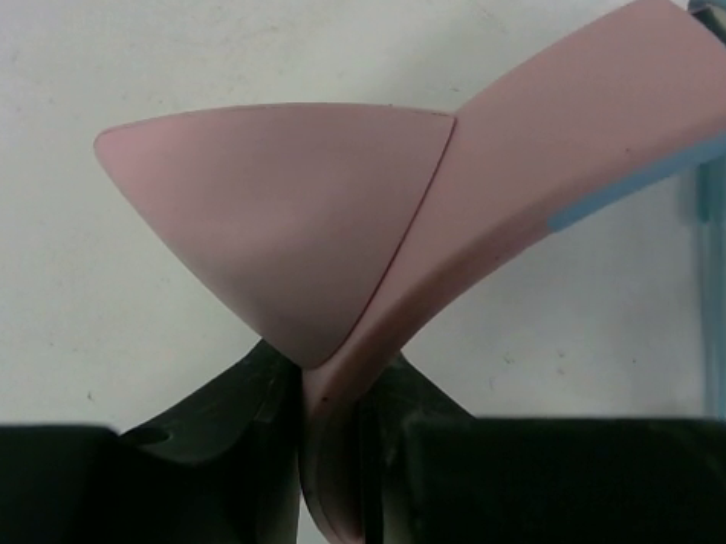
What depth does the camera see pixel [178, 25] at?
21.5 centimeters
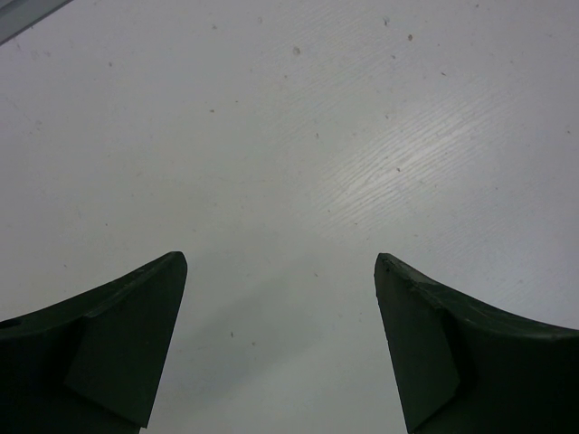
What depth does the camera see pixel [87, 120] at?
33.5 centimeters
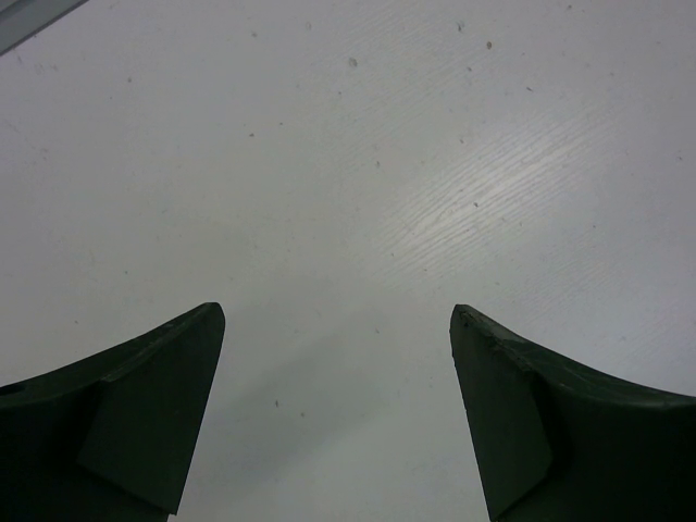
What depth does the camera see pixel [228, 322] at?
33.2 centimeters
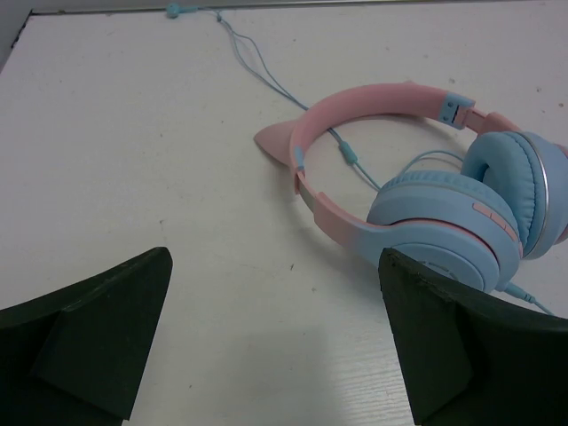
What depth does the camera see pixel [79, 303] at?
8.7 centimeters
